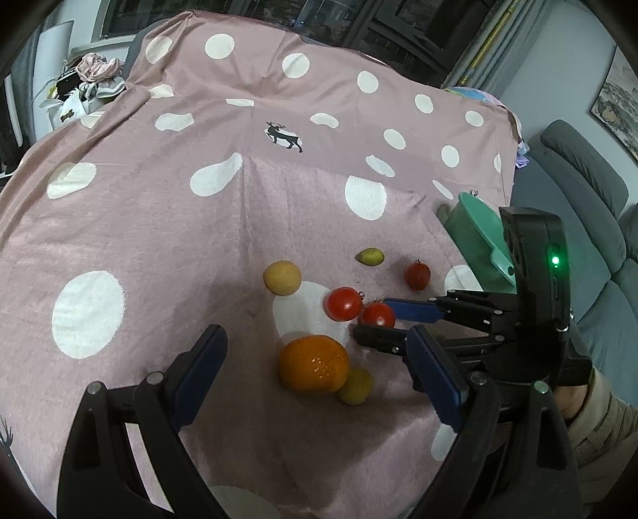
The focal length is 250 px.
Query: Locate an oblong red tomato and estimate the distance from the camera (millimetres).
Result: <417, 275>, 251 mm
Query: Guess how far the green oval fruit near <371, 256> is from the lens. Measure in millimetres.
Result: 249
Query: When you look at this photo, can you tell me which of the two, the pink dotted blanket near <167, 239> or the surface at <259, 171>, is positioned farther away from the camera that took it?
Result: surface at <259, 171>
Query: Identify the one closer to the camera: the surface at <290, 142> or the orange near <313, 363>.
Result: orange near <313, 363>
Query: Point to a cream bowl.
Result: Cream bowl not visible.
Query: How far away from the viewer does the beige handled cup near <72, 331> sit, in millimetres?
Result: No beige handled cup in this image.
